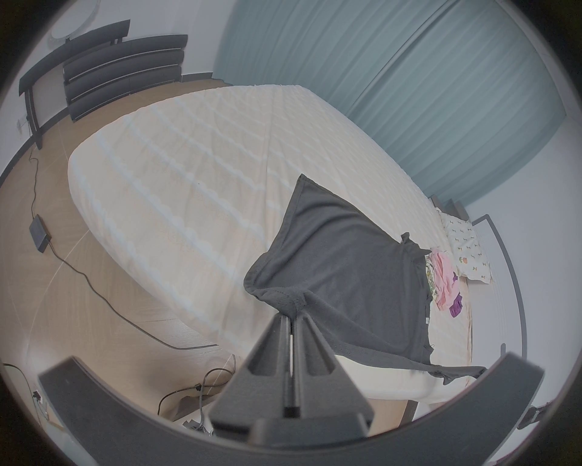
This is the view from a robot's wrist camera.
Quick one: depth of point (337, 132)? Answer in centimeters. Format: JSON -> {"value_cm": 68.9}
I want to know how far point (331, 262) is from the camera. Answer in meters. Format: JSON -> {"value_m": 0.296}
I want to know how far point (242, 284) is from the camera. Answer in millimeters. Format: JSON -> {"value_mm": 212}
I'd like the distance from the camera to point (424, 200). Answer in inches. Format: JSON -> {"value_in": 39.0}
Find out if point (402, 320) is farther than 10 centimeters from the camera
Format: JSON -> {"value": true}
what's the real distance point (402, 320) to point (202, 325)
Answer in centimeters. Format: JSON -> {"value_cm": 42.7}
